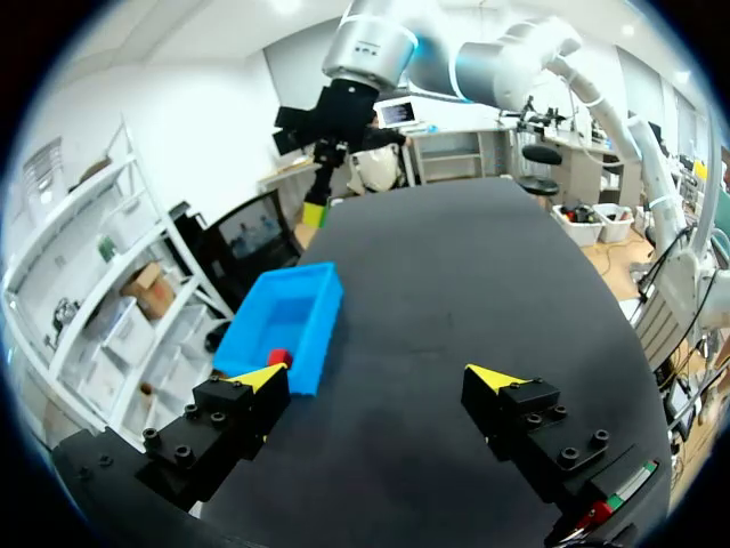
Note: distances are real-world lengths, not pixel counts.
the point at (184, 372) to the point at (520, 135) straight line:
3.481 m.
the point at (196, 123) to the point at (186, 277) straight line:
1.503 m.
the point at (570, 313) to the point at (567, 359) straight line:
0.090 m.
